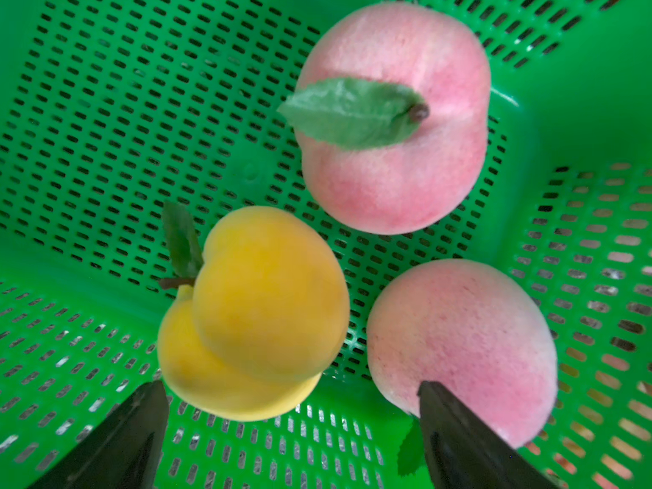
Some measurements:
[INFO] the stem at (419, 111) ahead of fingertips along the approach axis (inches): 1.4
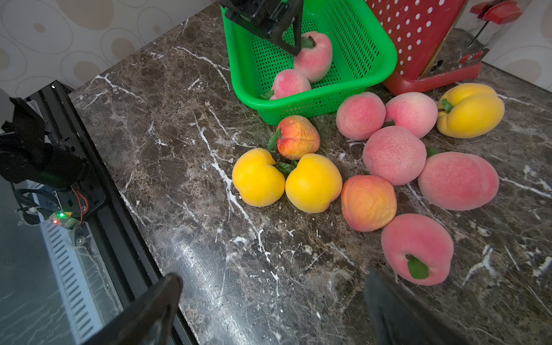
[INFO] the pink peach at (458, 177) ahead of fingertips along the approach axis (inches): 6.1
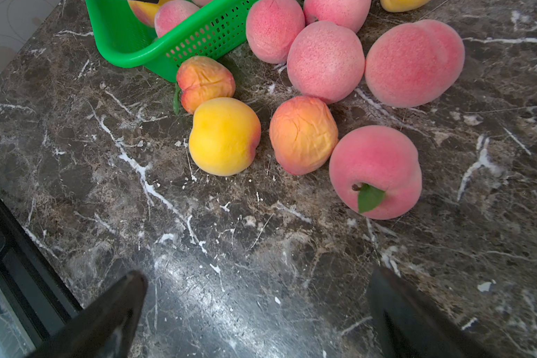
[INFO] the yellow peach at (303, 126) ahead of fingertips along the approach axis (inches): 5.4
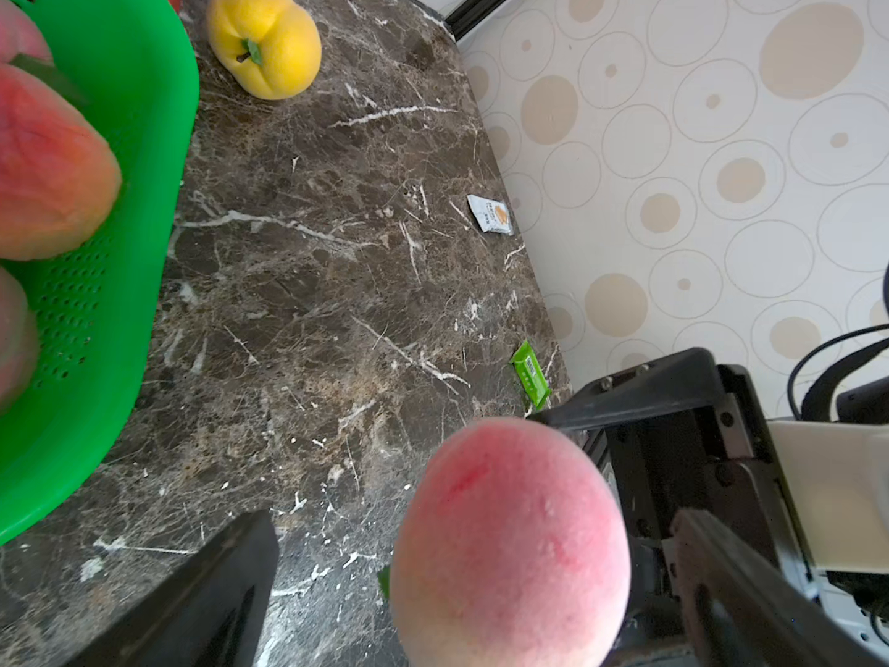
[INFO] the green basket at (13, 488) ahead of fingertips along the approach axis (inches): 1.3
